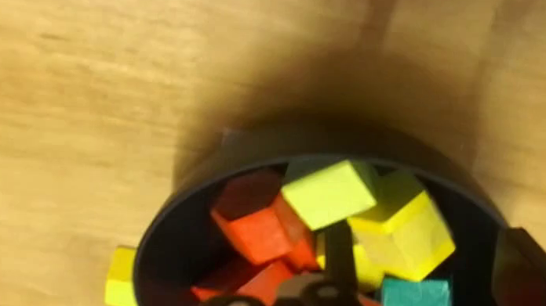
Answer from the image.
(1) Suppose the yellow block at (399, 230) and a cup placed at the exact middle of the image trade positions. Which way does the cup travel, left or right?
Solution: Right
(2) To close the gap between the yellow block at (399, 230) and the red block at (263, 228) by moving only the yellow block at (399, 230), which way should the arm slide it in the image, right or left?
Solution: Left
